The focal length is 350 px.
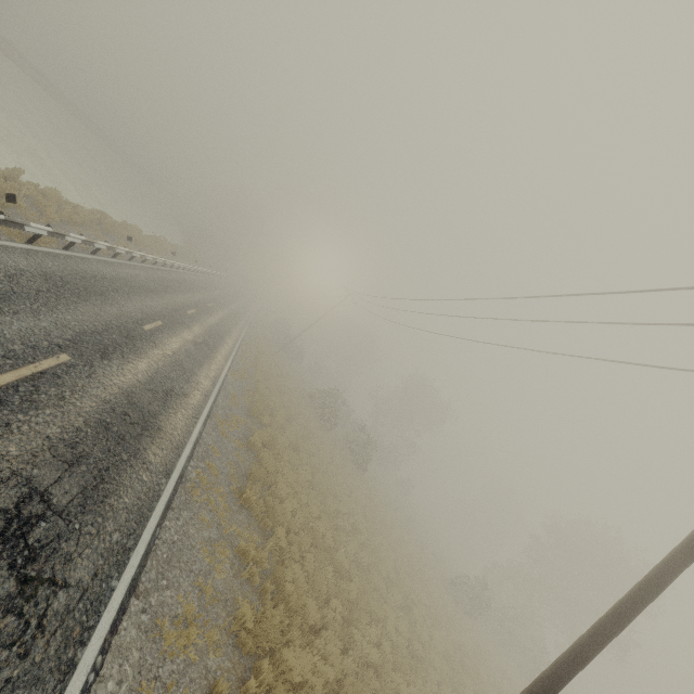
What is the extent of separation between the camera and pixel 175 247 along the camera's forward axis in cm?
3412

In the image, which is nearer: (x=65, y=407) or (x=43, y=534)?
(x=43, y=534)

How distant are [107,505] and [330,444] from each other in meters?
23.1

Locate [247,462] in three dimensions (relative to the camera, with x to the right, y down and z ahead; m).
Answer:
(-3.66, 4.26, 12.81)

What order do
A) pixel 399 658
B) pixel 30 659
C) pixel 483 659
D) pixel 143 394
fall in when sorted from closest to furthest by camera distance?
pixel 30 659 < pixel 143 394 < pixel 399 658 < pixel 483 659

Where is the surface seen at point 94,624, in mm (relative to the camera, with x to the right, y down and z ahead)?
(-3338, 3668, 4594)

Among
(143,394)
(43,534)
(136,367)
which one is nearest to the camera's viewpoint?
(43,534)

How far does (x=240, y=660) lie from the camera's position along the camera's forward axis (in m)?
6.30

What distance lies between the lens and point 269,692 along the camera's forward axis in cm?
641

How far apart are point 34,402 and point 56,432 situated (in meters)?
0.68

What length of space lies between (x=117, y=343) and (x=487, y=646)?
28062mm

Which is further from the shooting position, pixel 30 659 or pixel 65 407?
pixel 65 407

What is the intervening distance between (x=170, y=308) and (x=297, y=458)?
10.0 metres

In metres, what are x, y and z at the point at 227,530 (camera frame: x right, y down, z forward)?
(-2.97, 4.55, 8.59)

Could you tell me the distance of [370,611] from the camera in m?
11.9

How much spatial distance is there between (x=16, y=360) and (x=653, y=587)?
1138 centimetres

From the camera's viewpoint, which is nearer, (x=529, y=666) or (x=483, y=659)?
(x=483, y=659)

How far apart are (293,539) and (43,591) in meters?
7.85

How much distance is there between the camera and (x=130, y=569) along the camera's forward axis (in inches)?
220

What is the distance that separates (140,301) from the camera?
14727 millimetres

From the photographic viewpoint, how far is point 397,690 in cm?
915
